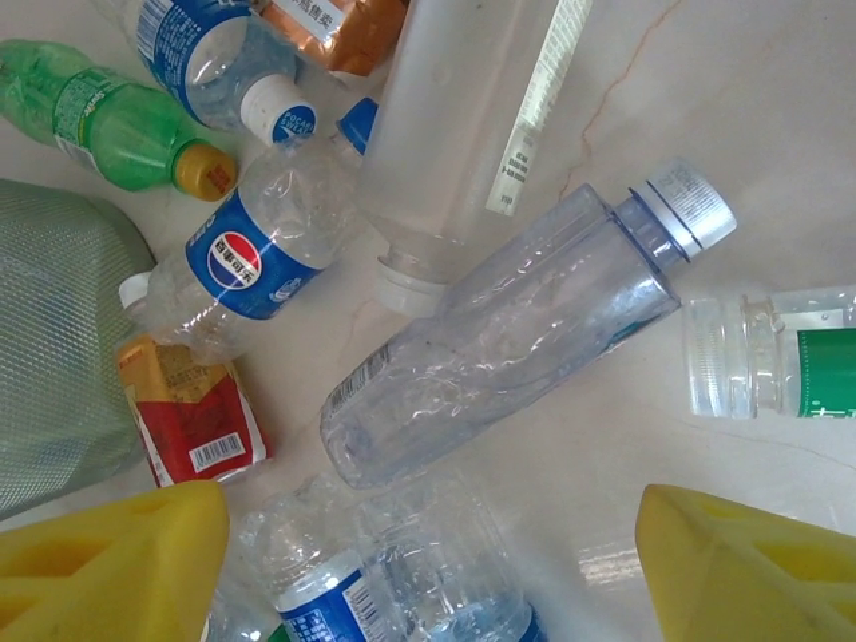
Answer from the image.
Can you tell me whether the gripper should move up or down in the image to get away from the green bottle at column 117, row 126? down
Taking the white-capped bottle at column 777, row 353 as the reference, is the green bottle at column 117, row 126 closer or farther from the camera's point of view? farther
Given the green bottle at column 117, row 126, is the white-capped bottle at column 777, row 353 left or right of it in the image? right
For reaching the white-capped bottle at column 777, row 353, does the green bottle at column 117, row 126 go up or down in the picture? down
